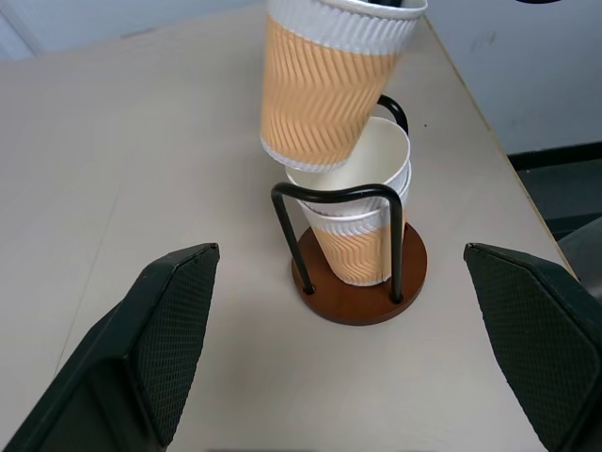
Of the pair the spot at pixel x=353, y=125 and the spot at pixel x=548, y=290, the one farther out is the spot at pixel x=353, y=125.
Of the pair the spot at pixel x=272, y=108 and the spot at pixel x=350, y=366, the one farther out is the spot at pixel x=350, y=366.
Of the pair the spot at pixel x=324, y=338 and the spot at pixel x=299, y=132, the one farther out is the spot at pixel x=324, y=338.
From the lens, the spot at pixel x=325, y=67 is about 5.9 inches away.
Measured point to point, the spot at pixel x=272, y=108 and the spot at pixel x=325, y=67 are 1.4 inches apart.
Straight-line distance, the spot at pixel x=353, y=125 to the spot at pixel x=548, y=290: 4.8 inches.
The real-world distance between the spot at pixel x=299, y=132 and the spot at pixel x=324, y=338 is approximately 6.4 inches.
